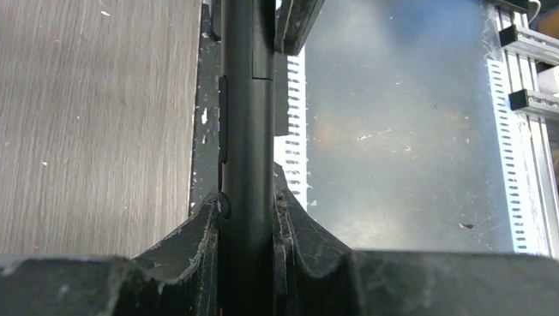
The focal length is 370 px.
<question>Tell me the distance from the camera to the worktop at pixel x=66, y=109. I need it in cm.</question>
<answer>32.4 centimeters</answer>
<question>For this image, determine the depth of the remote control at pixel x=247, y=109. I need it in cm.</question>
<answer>9.2 centimeters</answer>
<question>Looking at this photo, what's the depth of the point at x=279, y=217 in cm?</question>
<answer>10.5 centimeters</answer>
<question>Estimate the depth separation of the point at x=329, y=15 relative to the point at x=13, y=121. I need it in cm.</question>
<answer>17.8 centimeters</answer>
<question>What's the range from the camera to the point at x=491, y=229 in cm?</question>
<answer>53.7 centimeters</answer>
